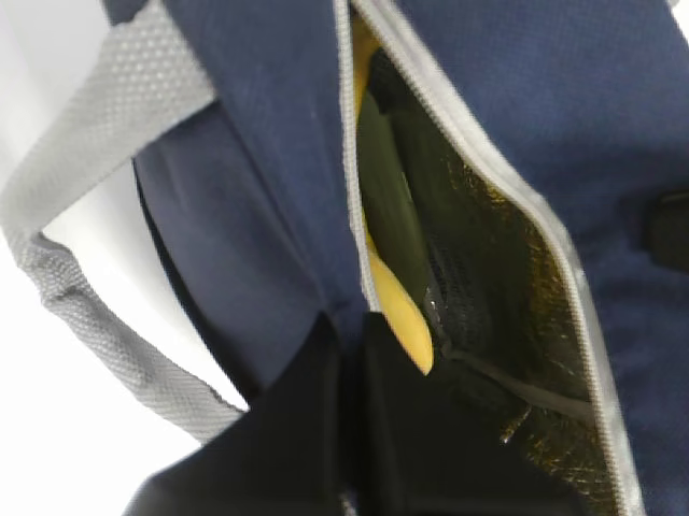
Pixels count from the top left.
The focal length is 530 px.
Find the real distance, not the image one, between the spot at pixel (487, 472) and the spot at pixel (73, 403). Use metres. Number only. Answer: 0.272
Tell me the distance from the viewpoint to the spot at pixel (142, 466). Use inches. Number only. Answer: 11.4
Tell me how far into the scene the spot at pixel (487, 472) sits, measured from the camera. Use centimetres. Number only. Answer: 6.2
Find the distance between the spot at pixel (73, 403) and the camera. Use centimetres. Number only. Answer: 27.6
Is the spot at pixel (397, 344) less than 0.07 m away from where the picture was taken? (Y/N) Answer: N
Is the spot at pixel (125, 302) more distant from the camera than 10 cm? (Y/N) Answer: Y
